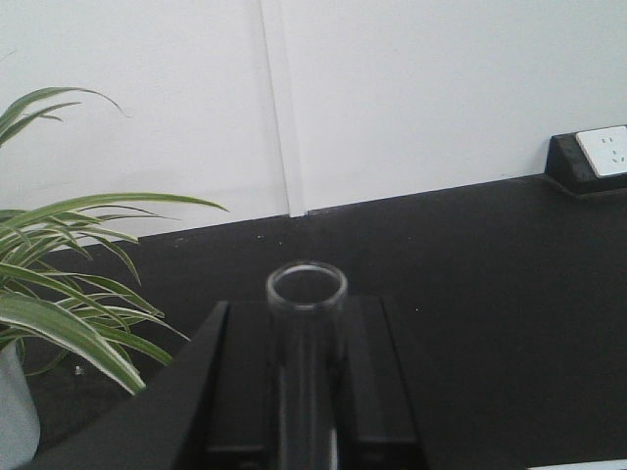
[request] If I drew a straight line from the spot at pixel column 14, row 258 to the spot at pixel column 148, row 224, how long would it be?
(1) 22 inches
(2) 15 inches
[reply] 2
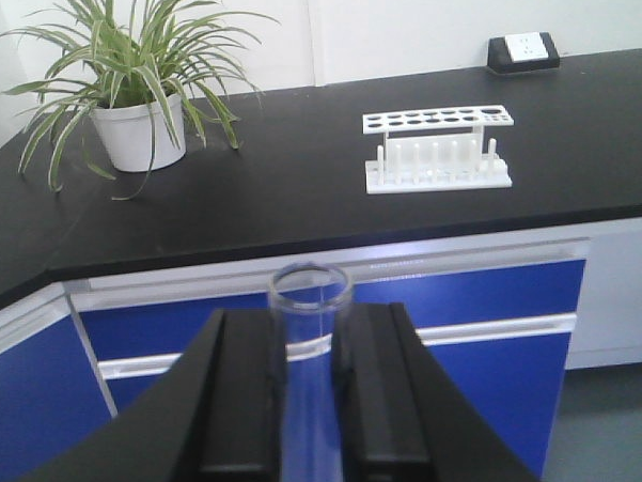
[request] If I drew a straight line from the spot at pixel column 71, row 126 to the spot at pixel column 519, row 35, how long would it be?
(1) 79 inches
(2) 12 inches
(3) 22 inches
(4) 42 inches
[reply] 4
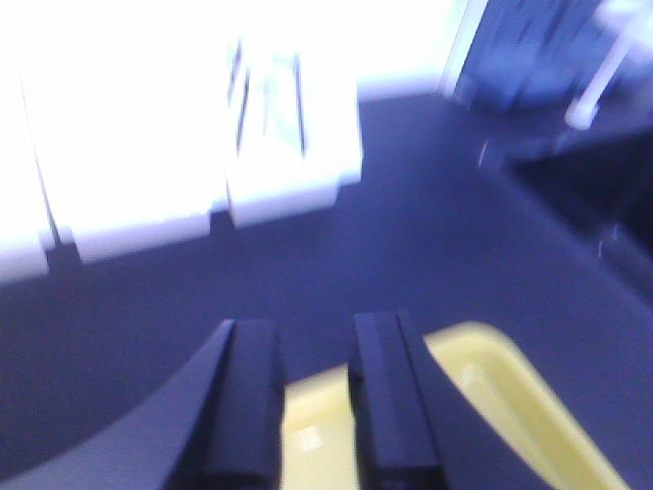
[request] If I drew a straight line from the spot at pixel column 401, row 56 to the spot at pixel column 362, row 352, how long would it be?
(1) 17 inches
(2) 99 inches
(3) 30 inches
(4) 55 inches
[reply] 3
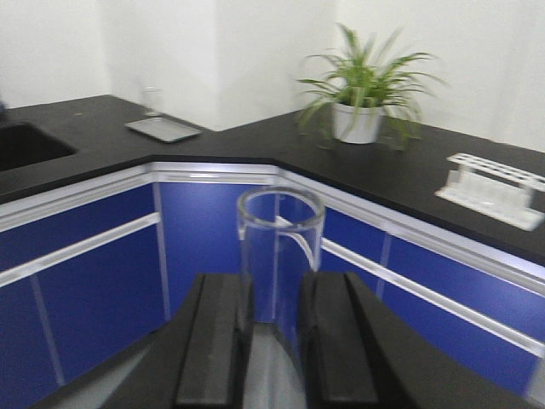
[request] If I drew a straight line from the spot at pixel column 489, row 364 to the spot at pixel column 106, row 312, how long would it be?
(1) 43 inches
(2) 166 inches
(3) 325 inches
(4) 85 inches
[reply] 1
